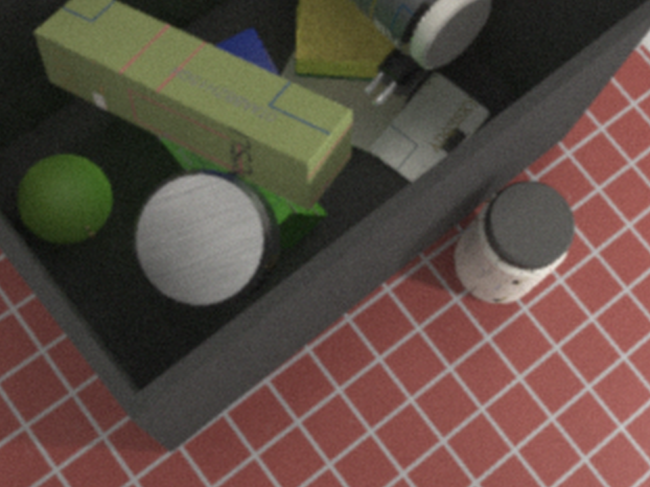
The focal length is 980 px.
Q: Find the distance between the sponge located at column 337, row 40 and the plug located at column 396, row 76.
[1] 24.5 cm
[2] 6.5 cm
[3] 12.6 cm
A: [2] 6.5 cm
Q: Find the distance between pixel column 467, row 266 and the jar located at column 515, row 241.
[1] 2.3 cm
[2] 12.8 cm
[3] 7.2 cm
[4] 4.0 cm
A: [3] 7.2 cm
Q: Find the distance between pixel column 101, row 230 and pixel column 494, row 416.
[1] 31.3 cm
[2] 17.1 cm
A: [1] 31.3 cm
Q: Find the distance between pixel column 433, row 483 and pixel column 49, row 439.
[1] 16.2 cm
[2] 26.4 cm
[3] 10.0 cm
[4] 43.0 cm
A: [2] 26.4 cm
